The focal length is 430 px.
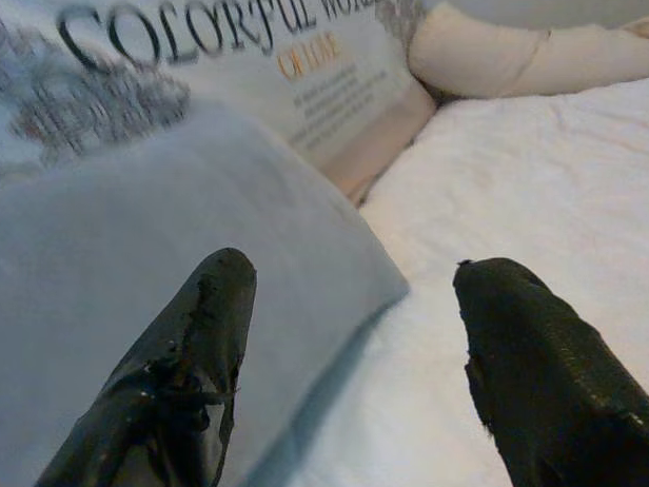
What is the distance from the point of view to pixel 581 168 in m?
0.587

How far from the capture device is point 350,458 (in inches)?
11.37

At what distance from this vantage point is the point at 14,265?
20.4 cm

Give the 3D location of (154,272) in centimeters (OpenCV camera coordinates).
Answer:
(-9.4, 1.6, 23.9)

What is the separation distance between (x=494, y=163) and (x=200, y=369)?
675 millimetres

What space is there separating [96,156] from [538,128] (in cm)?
69.7

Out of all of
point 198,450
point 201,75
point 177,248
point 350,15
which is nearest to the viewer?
point 198,450

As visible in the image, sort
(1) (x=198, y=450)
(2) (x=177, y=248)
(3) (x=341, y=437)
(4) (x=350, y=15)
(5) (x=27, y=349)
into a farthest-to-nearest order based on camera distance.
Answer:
(4) (x=350, y=15), (3) (x=341, y=437), (2) (x=177, y=248), (5) (x=27, y=349), (1) (x=198, y=450)

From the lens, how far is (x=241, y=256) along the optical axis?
106 millimetres

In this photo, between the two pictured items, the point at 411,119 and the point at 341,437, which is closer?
the point at 341,437

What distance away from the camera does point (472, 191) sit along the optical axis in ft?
1.964

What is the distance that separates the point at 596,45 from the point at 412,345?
2.785 feet

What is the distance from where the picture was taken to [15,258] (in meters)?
0.205

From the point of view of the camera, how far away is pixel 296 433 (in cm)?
31.5

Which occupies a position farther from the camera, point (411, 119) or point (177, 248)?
point (411, 119)

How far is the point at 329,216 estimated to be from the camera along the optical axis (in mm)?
347

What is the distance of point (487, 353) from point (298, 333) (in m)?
0.219

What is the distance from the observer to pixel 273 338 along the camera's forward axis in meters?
0.276

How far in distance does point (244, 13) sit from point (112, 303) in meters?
0.440

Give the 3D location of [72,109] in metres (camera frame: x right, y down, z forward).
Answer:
(-0.199, -0.106, 0.341)

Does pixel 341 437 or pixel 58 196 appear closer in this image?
pixel 58 196

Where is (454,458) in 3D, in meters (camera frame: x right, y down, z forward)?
(0.081, 0.134, 0.272)

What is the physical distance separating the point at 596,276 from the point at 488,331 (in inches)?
14.97
